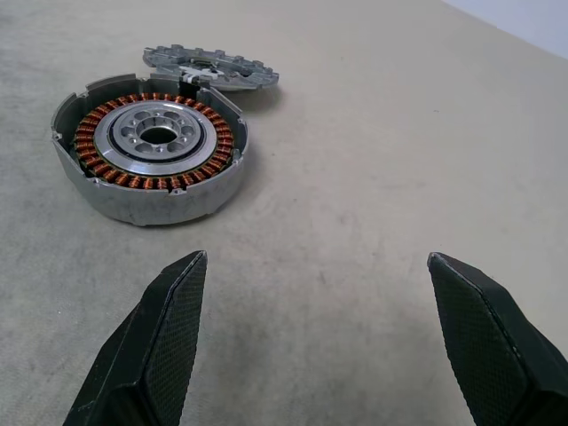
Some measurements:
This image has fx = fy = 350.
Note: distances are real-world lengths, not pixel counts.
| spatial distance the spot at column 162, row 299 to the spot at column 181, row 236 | 8 cm |
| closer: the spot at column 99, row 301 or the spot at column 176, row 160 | the spot at column 99, row 301 |
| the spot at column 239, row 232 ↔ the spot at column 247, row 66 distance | 12 cm |
